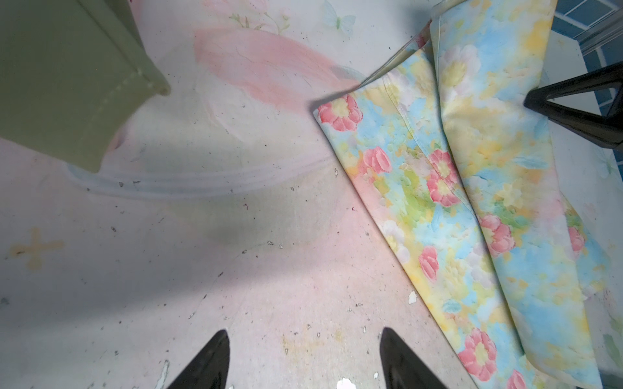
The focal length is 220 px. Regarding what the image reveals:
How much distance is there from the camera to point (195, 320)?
153 millimetres

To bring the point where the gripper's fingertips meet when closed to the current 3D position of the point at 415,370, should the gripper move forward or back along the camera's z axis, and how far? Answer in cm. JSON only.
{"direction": "back", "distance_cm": 2.7}

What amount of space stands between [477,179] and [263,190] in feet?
0.750

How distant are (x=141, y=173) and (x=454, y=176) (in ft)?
0.992

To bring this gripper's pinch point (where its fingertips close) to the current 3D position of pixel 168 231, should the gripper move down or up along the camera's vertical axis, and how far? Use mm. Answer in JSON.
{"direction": "up", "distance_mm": 37}

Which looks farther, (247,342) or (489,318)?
(489,318)

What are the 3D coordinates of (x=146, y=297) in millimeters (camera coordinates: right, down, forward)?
(-105, 54, 145)

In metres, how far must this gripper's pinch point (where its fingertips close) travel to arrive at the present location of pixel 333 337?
0.105

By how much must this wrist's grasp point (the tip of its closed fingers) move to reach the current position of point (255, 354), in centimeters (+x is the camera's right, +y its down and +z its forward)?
(-3.5, 4.8, 6.8)

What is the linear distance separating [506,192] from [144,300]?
0.333m

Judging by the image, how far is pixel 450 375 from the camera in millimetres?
215

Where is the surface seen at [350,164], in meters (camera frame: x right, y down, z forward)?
(0.045, -0.042, 0.211)

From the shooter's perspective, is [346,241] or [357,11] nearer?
[346,241]

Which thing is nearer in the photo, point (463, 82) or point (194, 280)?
point (194, 280)

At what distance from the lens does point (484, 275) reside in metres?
0.238

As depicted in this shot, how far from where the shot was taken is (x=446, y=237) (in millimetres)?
233

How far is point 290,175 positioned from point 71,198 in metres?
0.148

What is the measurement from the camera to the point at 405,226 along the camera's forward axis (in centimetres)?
22.1

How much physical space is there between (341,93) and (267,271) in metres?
0.182

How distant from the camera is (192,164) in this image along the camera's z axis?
168mm

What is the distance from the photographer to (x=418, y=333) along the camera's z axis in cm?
21.1

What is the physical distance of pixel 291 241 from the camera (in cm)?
18.5

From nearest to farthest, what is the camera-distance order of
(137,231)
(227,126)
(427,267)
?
1. (137,231)
2. (227,126)
3. (427,267)

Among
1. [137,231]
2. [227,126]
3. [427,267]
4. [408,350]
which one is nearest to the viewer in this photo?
[408,350]

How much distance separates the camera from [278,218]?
0.184 meters

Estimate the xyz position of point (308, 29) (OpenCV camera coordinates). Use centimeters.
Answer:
(0.5, -17.6, 22.6)

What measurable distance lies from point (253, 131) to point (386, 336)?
0.168 meters
